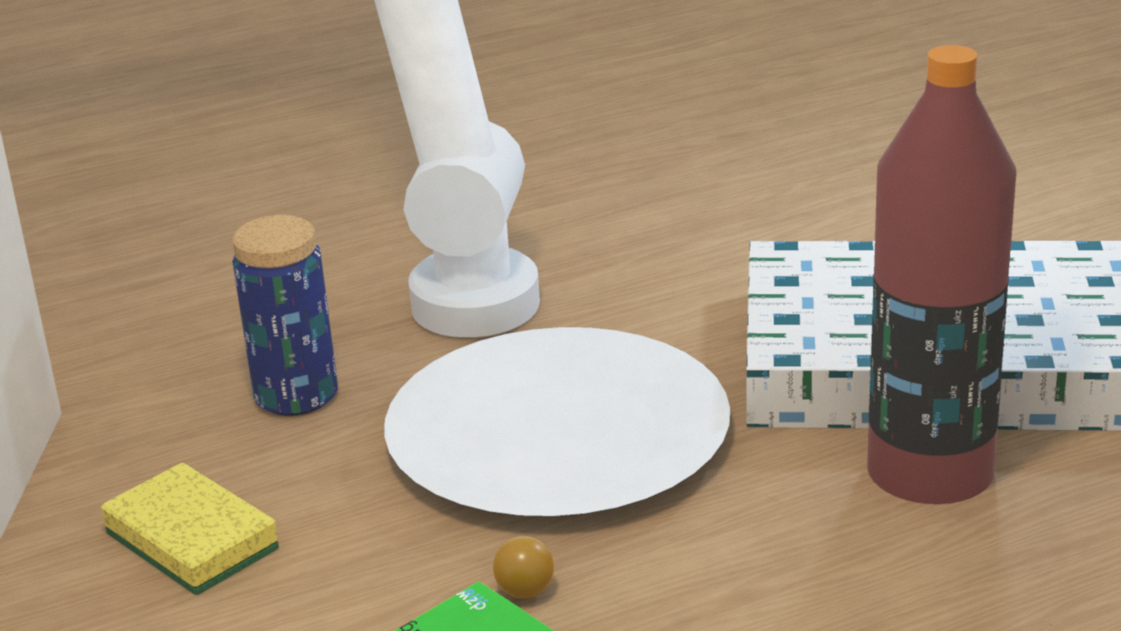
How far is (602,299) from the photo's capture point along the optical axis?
1.567 metres

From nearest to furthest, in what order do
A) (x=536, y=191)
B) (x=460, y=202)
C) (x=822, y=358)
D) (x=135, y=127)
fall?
1. (x=822, y=358)
2. (x=460, y=202)
3. (x=536, y=191)
4. (x=135, y=127)

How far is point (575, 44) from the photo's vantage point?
206.5cm

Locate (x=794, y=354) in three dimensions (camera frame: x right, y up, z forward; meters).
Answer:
(0.170, -0.028, 1.378)

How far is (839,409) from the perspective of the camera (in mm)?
1374

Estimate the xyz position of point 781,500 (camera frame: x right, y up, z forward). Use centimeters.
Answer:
(15.3, -12.8, 130.8)

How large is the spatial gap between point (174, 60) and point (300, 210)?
43.1 cm

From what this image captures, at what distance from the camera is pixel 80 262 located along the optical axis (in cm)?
167.6

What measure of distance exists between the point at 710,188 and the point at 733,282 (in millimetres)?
180

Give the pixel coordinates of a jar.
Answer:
(284,315)

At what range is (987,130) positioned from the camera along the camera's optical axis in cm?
118.7

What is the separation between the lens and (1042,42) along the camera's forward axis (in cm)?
200.2

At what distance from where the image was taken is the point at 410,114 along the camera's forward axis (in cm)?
146.1

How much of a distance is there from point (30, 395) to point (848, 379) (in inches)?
23.44

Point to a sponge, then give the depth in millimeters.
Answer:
(190,528), 1274 millimeters

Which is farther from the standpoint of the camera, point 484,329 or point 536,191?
point 536,191

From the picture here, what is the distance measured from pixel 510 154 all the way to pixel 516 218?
0.200 m

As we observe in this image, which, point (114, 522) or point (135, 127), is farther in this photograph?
point (135, 127)

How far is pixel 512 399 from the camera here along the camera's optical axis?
143.2 cm
